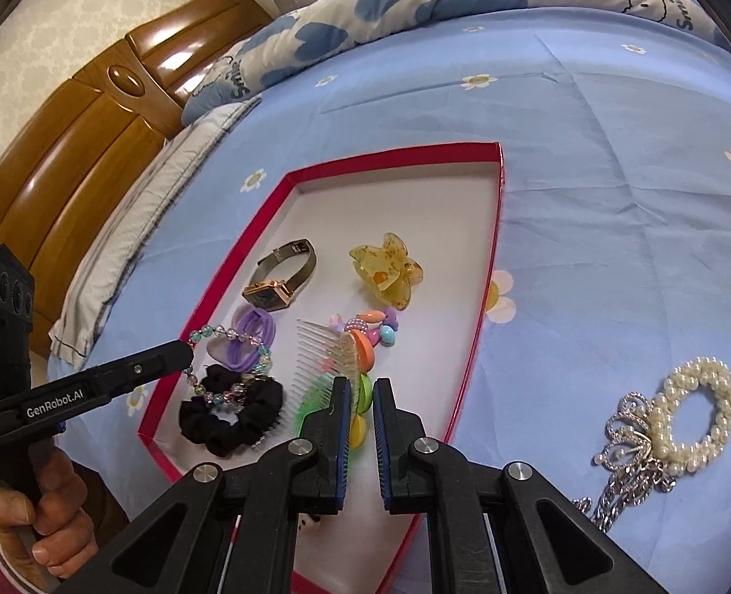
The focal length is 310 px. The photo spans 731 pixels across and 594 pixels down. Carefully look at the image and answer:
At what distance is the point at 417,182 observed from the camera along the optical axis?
24.1 cm

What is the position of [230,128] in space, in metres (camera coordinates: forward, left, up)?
(0.627, 0.328, 0.416)

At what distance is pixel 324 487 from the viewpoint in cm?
6.7

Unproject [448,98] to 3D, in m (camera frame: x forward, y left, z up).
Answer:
(0.297, -0.097, 0.231)

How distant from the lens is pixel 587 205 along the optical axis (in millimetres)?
163

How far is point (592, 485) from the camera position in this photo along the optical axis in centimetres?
9.0

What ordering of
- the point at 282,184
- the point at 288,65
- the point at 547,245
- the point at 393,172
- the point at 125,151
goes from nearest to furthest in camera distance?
the point at 547,245 < the point at 393,172 < the point at 282,184 < the point at 288,65 < the point at 125,151

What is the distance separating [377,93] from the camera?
1.240 feet

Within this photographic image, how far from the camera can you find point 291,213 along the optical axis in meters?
0.297

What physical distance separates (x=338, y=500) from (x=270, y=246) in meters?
0.253

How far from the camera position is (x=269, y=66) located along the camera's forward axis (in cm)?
64.7

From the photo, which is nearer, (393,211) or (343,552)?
(343,552)

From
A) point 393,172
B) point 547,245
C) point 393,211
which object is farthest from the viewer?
point 393,172

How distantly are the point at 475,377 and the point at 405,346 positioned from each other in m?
0.043

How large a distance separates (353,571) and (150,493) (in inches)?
7.64

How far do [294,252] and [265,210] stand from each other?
0.223 ft

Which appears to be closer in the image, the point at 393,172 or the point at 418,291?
the point at 418,291

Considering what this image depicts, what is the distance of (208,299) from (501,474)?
0.246 m

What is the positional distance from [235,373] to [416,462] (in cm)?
15.3

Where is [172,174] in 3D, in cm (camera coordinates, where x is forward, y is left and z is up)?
(54.4, 42.0, 27.3)

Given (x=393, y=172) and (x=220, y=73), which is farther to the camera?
(x=220, y=73)

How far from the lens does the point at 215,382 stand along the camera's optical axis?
184mm

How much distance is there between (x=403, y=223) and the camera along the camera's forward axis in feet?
0.730
